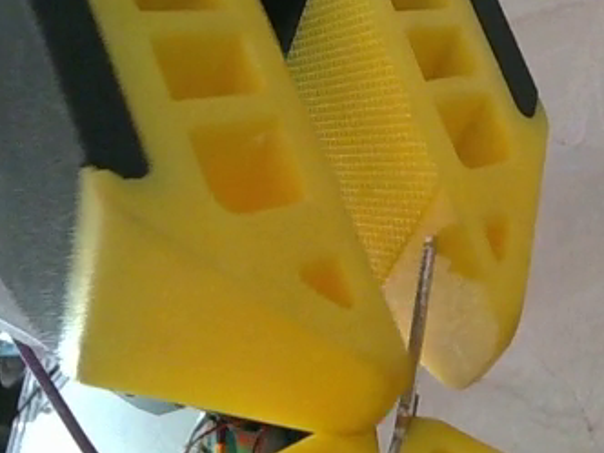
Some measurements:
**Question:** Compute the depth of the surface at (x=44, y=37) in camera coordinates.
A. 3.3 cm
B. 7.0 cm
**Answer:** B

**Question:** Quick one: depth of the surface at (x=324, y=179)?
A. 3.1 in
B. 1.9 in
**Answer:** A

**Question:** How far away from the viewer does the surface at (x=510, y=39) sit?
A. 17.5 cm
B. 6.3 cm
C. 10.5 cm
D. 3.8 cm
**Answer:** C

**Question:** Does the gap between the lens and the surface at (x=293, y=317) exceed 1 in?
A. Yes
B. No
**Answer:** A

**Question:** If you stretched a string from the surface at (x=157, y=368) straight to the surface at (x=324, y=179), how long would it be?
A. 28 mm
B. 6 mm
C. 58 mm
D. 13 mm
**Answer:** A

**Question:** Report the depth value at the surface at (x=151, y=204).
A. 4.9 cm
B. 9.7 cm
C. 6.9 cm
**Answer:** C

